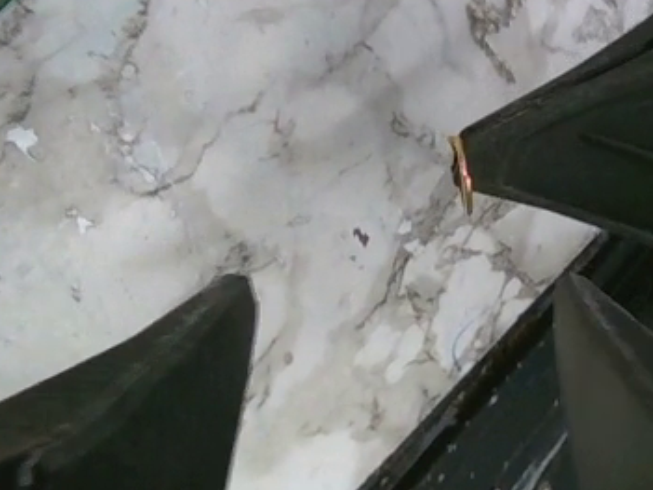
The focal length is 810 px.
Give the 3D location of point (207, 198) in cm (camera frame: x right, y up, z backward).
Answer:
(-3.6, 1.5, -25.7)

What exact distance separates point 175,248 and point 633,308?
32.5 centimetres

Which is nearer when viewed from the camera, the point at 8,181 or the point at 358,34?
the point at 8,181

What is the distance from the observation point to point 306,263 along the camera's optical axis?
290 mm

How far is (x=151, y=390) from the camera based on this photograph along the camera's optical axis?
97 millimetres

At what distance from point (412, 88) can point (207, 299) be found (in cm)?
20.6

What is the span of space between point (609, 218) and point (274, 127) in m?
0.115

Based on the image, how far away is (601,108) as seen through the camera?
20.5 centimetres

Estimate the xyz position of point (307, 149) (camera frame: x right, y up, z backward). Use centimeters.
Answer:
(-0.6, 3.3, -28.4)

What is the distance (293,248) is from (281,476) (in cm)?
8.1

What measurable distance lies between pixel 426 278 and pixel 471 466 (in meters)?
0.103

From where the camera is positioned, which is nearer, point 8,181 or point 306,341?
point 8,181

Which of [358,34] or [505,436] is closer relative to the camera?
[358,34]

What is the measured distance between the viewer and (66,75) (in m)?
0.220

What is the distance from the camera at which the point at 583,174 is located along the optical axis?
214 millimetres

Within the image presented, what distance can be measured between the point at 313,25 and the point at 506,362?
20.4 cm

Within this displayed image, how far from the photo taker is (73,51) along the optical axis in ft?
0.726

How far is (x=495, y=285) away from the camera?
1.246 ft

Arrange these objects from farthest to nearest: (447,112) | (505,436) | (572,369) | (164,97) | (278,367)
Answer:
1. (505,436)
2. (447,112)
3. (278,367)
4. (164,97)
5. (572,369)

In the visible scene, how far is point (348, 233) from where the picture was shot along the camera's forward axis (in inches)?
11.96

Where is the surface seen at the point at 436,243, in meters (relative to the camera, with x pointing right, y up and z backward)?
(0.048, 0.001, -0.344)

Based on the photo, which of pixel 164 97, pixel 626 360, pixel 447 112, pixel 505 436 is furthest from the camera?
pixel 505 436

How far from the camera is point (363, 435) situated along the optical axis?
32.3 cm
